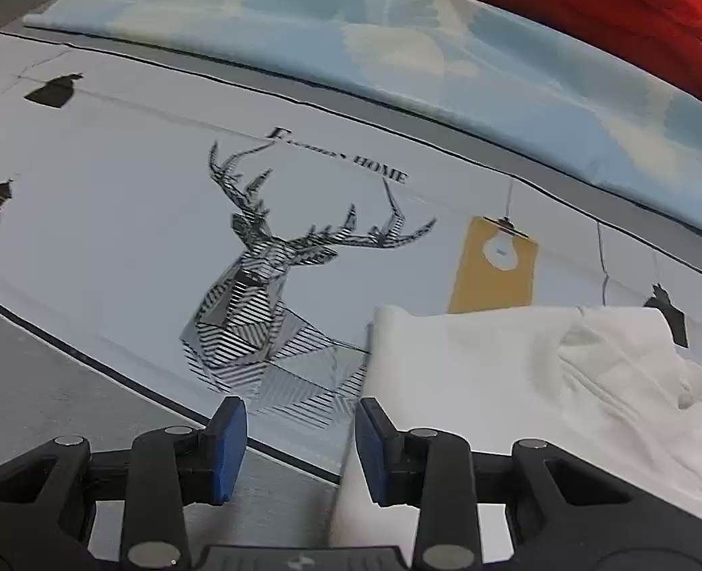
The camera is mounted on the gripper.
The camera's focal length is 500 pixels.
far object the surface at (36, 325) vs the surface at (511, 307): the surface at (511, 307)
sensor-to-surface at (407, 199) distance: 41.6 cm
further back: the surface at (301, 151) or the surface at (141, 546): the surface at (301, 151)
